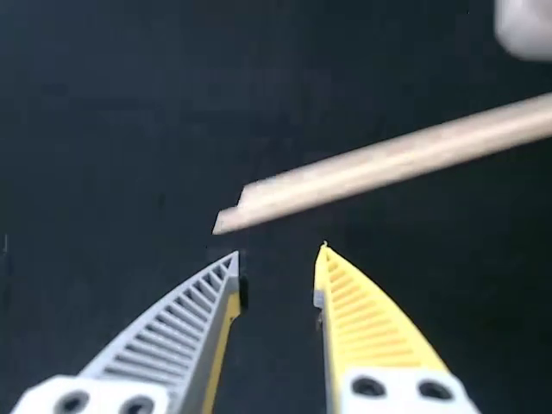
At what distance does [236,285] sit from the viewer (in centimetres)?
11.5

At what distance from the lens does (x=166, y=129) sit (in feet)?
0.661

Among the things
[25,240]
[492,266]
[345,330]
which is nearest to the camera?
[345,330]

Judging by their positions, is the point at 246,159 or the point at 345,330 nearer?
the point at 345,330

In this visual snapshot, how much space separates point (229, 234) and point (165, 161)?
0.050 m

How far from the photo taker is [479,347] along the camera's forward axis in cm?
16.6

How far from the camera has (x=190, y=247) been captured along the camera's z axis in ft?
0.632

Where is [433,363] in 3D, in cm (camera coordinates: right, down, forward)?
(3.4, 3.3, 8.0)

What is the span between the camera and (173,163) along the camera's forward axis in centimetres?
19.9

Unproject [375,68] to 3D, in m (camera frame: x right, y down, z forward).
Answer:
(0.052, -0.063, 0.187)

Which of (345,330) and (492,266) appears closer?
(345,330)

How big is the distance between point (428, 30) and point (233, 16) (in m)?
0.095

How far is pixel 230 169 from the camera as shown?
19.4 cm

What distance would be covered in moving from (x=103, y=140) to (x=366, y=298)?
0.164 metres

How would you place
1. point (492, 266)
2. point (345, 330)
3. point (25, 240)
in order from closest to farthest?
point (345, 330)
point (492, 266)
point (25, 240)

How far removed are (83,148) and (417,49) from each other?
17.5 cm

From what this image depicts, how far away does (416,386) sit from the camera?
0.074 metres

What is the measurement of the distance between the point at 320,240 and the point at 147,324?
10.5cm

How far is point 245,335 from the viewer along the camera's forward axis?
0.183 metres

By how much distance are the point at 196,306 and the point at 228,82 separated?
0.128 metres

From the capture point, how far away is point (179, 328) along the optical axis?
3.64 inches

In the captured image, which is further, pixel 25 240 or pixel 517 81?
pixel 25 240

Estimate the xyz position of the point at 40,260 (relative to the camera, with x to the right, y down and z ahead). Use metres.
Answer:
(-0.118, 0.031, 0.206)
